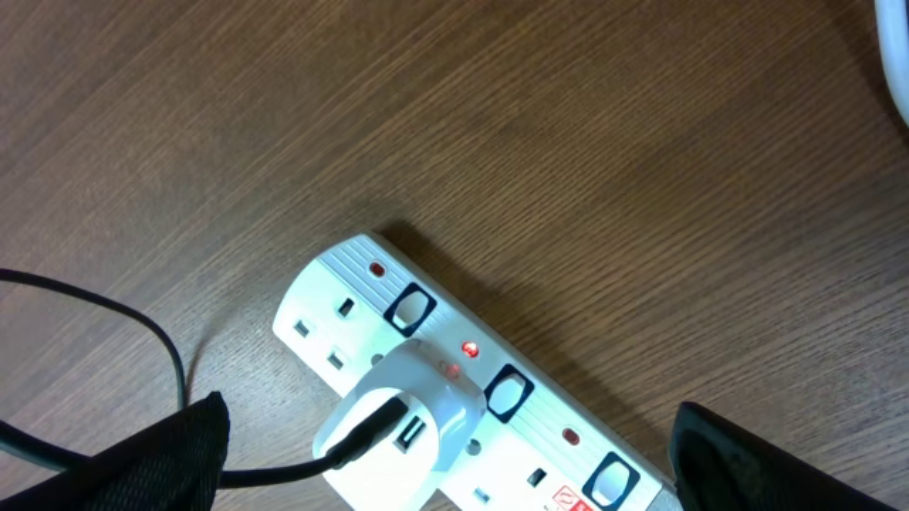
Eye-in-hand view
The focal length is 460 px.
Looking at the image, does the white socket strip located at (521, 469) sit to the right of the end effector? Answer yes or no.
Yes.

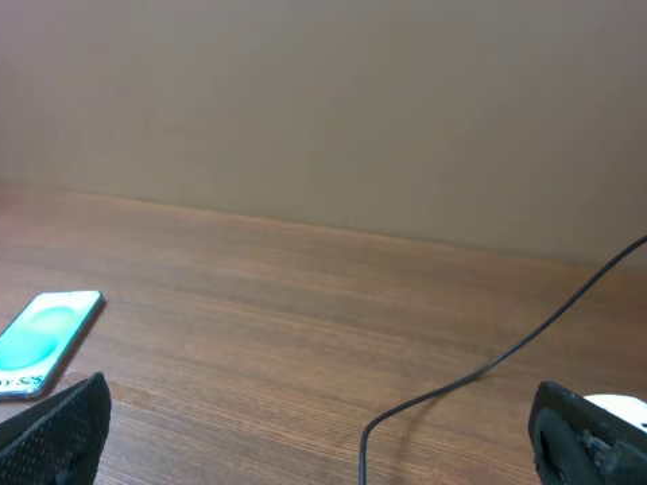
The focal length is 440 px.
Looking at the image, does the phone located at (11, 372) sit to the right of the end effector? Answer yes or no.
No.

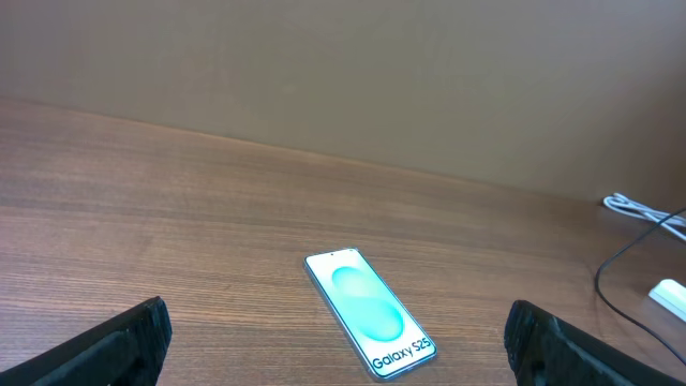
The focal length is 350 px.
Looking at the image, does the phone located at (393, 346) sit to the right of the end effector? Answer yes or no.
Yes.

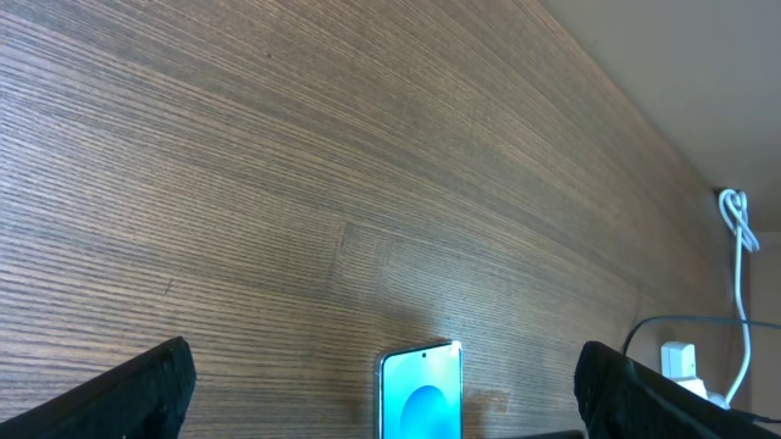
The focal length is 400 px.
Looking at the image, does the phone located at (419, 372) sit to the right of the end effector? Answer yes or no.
Yes.

